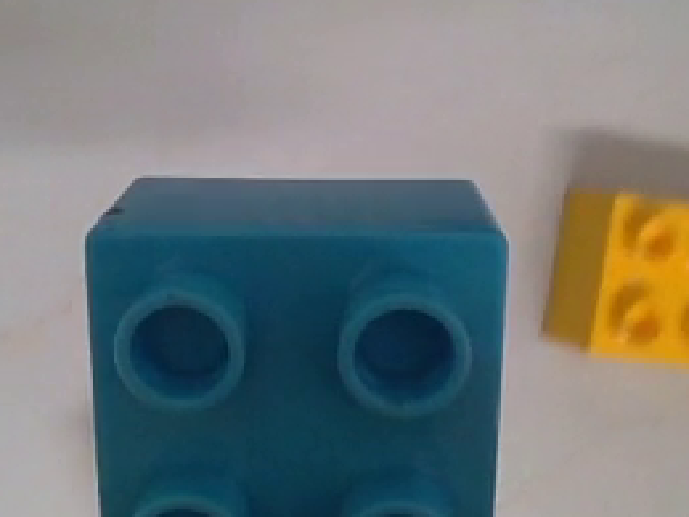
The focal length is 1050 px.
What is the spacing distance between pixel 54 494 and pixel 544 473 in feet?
0.33

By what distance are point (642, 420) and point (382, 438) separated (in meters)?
0.16

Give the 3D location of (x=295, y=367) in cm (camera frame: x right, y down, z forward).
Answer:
(-0.4, 0.8, 8.1)

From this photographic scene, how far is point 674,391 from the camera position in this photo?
0.23 m

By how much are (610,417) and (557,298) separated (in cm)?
3.2

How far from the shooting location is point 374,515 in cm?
8.0

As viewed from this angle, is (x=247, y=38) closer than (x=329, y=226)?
No

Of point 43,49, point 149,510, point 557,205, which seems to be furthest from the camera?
point 557,205

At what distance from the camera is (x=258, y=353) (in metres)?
0.08

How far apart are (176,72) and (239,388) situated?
122 mm

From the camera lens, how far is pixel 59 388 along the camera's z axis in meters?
0.19

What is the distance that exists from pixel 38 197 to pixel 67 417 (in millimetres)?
41

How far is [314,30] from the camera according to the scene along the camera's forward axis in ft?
0.65

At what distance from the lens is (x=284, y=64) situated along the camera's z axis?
198mm

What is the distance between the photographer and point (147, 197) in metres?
0.09

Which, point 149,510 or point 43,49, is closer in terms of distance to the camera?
point 149,510

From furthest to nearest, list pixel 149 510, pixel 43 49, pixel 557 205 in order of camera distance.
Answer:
1. pixel 557 205
2. pixel 43 49
3. pixel 149 510

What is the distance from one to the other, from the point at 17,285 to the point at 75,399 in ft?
0.08

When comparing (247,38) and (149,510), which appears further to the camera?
(247,38)

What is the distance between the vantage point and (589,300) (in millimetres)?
205

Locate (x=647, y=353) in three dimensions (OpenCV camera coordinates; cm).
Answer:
(5.9, 1.8, 20.6)

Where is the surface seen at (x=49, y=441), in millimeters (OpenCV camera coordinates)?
(-55, 34, 192)

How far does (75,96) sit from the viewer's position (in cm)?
18.7
